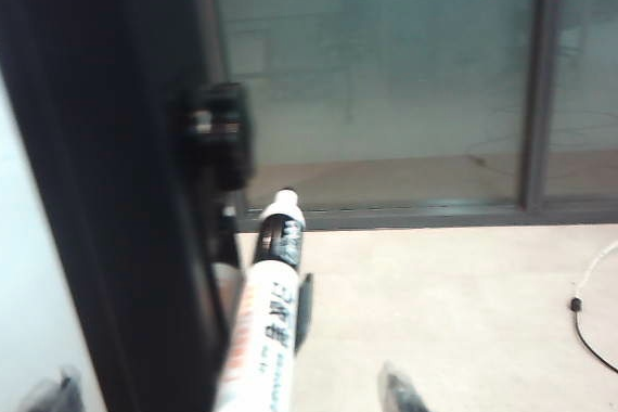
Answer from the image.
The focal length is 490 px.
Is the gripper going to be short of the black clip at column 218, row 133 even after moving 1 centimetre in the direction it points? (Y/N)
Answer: Y
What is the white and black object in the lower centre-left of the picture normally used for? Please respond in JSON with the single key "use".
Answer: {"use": "writing or drawing"}
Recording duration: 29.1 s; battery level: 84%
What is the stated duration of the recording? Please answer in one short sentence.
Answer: The stated duration of the recording is 29.1 s.
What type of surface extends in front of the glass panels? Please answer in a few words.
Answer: A pale, light-coloured floor.
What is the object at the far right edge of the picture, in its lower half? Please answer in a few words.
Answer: A thin cable.
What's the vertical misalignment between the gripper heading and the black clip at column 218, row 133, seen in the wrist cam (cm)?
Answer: 4.3 up
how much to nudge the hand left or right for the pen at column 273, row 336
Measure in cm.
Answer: 0.8 to the right
